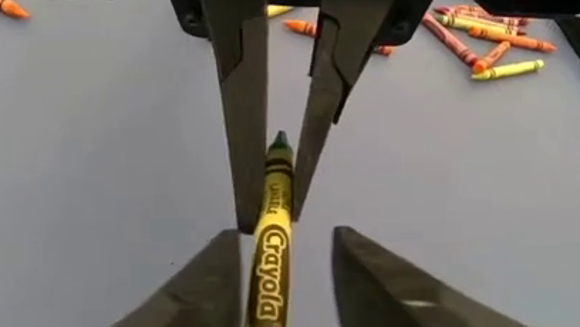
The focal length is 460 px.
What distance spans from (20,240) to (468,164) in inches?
10.85

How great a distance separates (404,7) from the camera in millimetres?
136

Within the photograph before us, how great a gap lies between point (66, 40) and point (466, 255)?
0.913 feet

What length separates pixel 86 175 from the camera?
0.228 meters

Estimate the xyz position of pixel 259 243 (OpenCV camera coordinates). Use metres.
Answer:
(-0.007, 0.018, 0.104)

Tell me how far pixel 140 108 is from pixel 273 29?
0.142 metres

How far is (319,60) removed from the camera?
0.380ft

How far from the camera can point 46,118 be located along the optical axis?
244 mm

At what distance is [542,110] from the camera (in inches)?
15.82

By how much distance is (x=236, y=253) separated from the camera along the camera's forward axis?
0.296 ft

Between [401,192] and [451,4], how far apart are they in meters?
0.277

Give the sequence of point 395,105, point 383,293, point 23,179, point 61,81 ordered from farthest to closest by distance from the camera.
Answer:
1. point 395,105
2. point 61,81
3. point 23,179
4. point 383,293

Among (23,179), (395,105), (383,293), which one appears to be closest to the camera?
(383,293)

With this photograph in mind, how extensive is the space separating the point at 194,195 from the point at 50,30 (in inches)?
6.15

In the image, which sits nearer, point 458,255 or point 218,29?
point 218,29

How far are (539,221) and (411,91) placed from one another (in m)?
0.125

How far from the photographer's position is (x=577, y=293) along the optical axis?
0.279 m

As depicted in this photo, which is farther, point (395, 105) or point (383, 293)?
point (395, 105)

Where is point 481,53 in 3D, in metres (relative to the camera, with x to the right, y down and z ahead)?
(0.169, -0.098, 0.435)

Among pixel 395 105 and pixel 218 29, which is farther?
pixel 395 105

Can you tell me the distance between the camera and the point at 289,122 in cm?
29.9

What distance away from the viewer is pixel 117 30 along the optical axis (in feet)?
1.017

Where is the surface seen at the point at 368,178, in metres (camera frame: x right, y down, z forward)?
(0.047, 0.009, 0.288)
